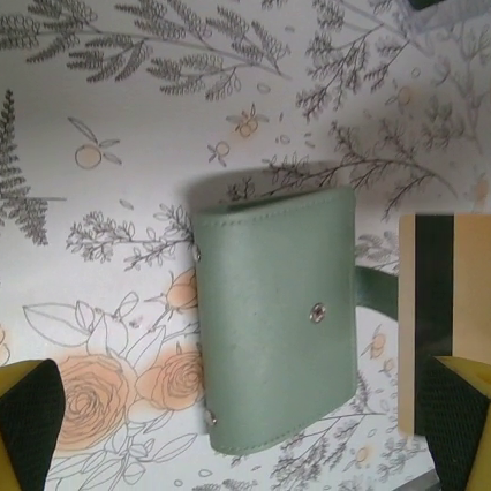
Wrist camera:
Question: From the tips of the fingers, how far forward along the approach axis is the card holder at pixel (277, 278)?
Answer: 7.8 cm

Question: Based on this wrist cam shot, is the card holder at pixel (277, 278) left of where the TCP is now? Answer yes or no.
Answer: no

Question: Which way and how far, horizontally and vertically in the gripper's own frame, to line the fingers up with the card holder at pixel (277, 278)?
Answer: 1.6 cm to the right; 2.7 cm down

